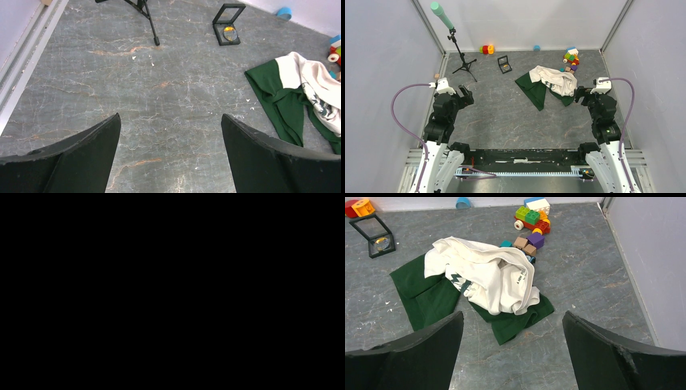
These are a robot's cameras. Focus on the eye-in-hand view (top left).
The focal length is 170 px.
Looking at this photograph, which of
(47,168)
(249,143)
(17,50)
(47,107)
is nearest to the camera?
(47,168)

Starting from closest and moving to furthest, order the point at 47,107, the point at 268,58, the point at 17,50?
the point at 47,107 → the point at 17,50 → the point at 268,58

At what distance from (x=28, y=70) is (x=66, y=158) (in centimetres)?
37.6

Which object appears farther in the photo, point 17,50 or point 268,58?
point 268,58

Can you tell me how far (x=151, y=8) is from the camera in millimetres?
472

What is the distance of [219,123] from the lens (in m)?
0.419

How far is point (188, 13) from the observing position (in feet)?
1.646

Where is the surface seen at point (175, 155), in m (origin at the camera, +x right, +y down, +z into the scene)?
(0.005, 0.124, 0.369)

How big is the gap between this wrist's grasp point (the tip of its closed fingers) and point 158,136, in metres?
0.235

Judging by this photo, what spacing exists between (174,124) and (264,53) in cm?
37.0

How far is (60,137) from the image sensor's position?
12.76 inches

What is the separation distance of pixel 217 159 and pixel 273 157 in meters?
0.342

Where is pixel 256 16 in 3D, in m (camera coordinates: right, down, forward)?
(0.279, -0.271, 0.578)

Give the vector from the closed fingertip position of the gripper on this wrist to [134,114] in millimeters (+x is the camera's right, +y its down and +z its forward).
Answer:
(-81, 19, 224)

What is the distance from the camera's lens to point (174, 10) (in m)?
0.491

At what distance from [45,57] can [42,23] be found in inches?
3.48

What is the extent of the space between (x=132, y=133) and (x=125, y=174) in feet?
0.258

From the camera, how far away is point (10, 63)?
0.349 metres

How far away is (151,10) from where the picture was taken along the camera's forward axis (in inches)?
18.55

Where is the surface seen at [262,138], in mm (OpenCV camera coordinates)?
(47, 22, 91)

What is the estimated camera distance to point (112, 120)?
0.420 feet

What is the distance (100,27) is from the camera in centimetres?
41.5

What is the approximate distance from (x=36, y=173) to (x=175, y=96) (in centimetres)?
35.9

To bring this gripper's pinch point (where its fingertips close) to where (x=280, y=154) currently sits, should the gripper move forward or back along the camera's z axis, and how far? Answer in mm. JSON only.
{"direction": "back", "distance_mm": 80}

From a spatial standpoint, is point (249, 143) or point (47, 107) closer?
point (249, 143)

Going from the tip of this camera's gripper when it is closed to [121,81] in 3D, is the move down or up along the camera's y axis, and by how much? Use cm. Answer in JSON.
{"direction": "up", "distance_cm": 5.3}

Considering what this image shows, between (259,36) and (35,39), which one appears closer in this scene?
(35,39)
